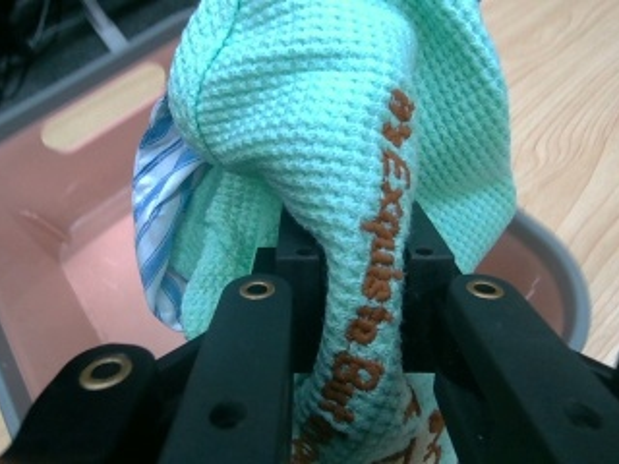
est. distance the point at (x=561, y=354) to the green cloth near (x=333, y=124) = 53 millimetres
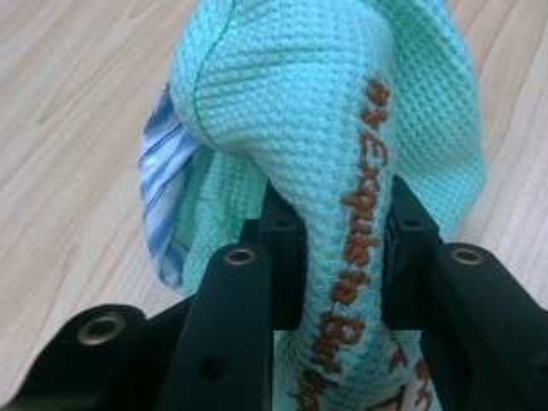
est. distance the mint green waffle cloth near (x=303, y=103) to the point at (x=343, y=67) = 12 millimetres
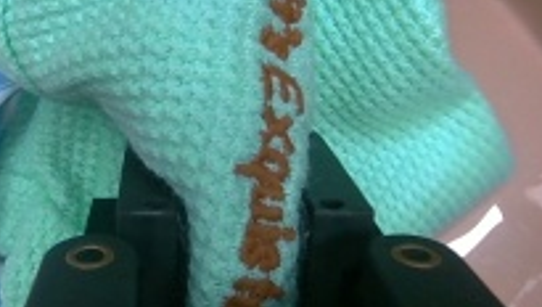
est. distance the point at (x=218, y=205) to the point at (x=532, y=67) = 97 millimetres
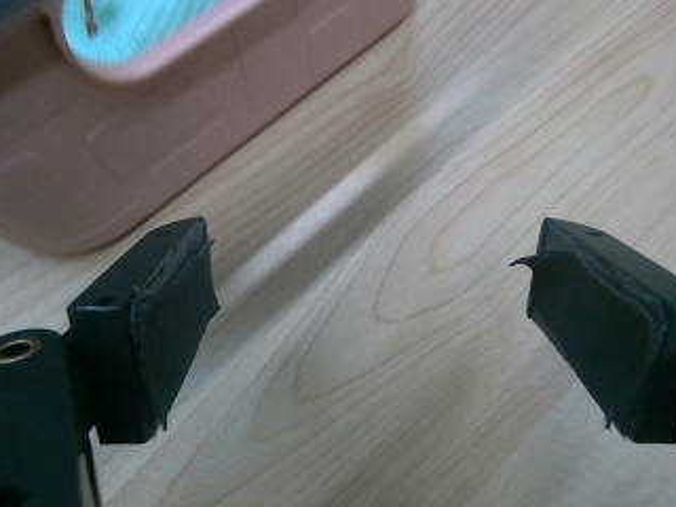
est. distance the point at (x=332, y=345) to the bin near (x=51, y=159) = 85 millimetres
